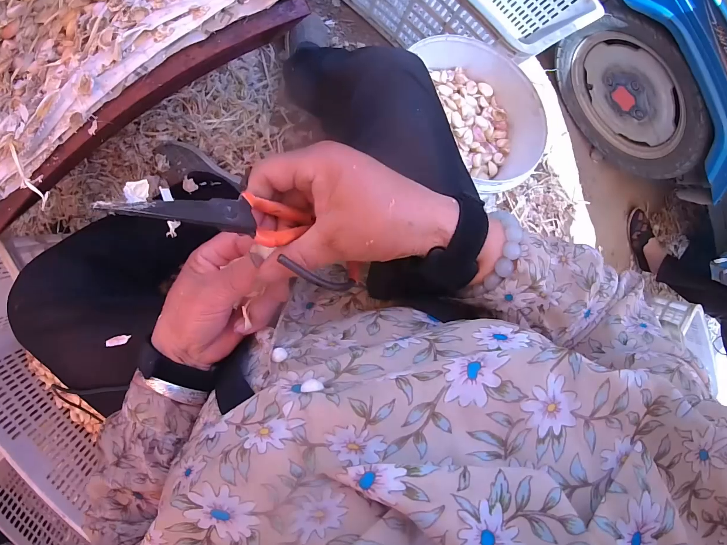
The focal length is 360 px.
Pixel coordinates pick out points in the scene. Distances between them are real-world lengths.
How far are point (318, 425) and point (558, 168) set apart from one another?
93.3 centimetres

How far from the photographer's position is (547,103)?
822mm

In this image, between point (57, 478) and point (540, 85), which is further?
point (540, 85)

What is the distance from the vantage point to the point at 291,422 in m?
0.147

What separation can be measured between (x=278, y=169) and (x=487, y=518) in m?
0.199

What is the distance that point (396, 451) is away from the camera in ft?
0.472

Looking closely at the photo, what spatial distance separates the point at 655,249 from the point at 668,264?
0.081 metres

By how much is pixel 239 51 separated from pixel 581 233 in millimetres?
894

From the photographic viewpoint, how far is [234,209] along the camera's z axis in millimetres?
170

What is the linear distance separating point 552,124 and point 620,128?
200 mm

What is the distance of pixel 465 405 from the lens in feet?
0.478

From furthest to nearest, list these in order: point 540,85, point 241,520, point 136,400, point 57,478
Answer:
1. point 540,85
2. point 57,478
3. point 136,400
4. point 241,520

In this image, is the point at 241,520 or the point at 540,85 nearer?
the point at 241,520

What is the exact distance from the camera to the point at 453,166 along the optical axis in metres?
0.366

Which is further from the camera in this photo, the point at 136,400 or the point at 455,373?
the point at 136,400

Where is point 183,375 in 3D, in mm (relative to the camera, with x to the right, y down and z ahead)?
(-130, 73, 230)

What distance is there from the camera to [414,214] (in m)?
0.198

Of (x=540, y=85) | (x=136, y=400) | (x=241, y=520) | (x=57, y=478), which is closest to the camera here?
(x=241, y=520)

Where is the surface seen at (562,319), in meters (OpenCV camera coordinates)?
(0.131, 0.028, 0.209)

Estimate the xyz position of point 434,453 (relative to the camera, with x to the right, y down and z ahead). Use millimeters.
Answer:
(32, 78, 141)

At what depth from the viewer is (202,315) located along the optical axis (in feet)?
0.729

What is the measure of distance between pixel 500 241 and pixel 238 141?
22.40 inches

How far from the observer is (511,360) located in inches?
5.76
